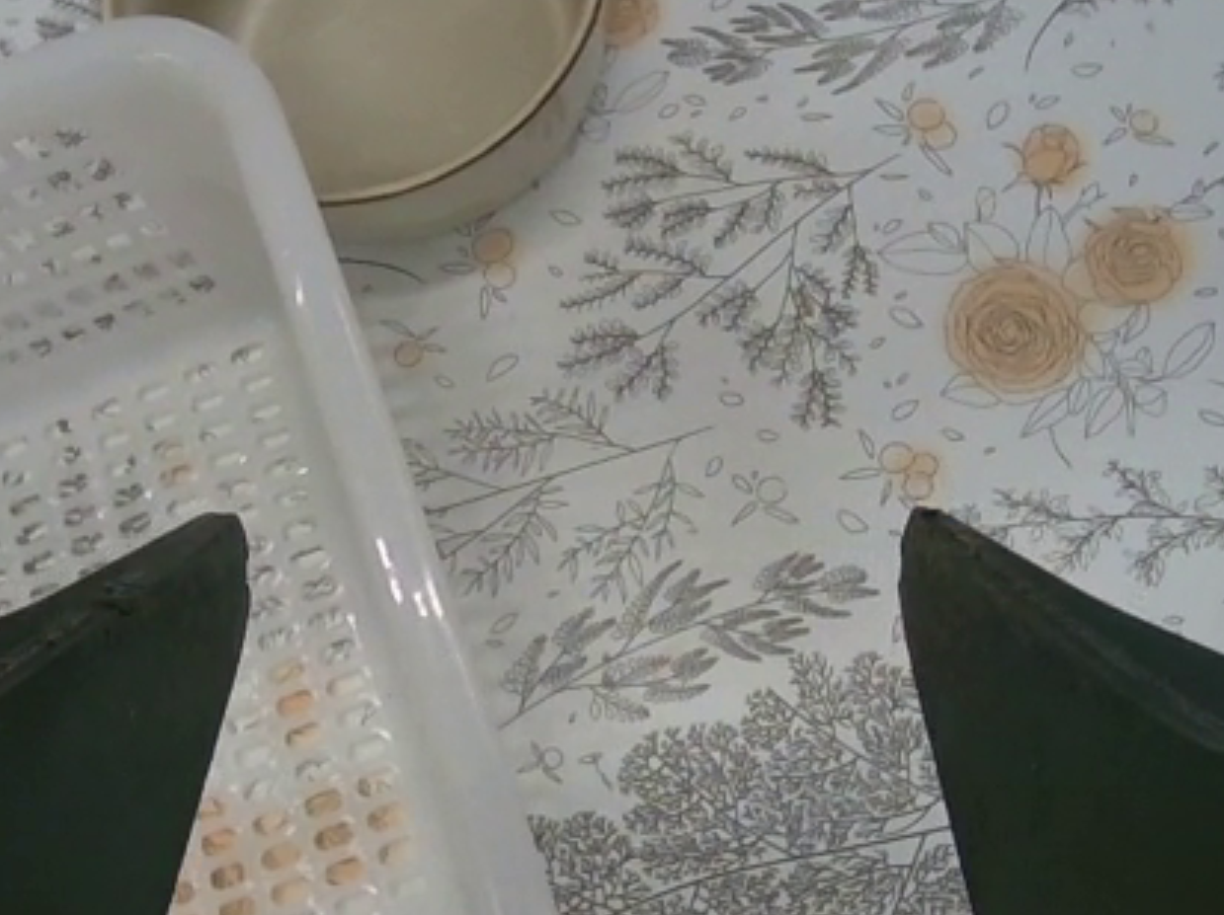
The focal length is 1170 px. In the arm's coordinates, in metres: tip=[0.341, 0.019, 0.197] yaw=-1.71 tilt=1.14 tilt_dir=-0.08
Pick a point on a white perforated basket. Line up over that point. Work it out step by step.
White perforated basket: pixel (10, 315)
Going straight down, the gripper lands at: (660, 635)
Offset right in the image ≈ -0.181 m
Offset up in the image ≈ 0.087 m
Image right, in the arm's axes = (cos(yaw), sin(yaw)) = (cos(-1.71), sin(-1.71)) = (-0.139, -0.990)
Image up, in the arm's axes = (-sin(yaw), cos(yaw)) = (0.990, -0.139)
Move = offset right × image right + offset up × image up = -0.181 × (-0.139, -0.990) + 0.087 × (0.990, -0.139) = (0.111, 0.167) m
Target = tip + move = (0.341, 0.019) + (0.111, 0.167) = (0.452, 0.186) m
Distance to move = √(0.111² + 0.167²) = 0.201 m
Lined up before the move (within 0.02 m)? 0.201 ≥ 0.02, so no
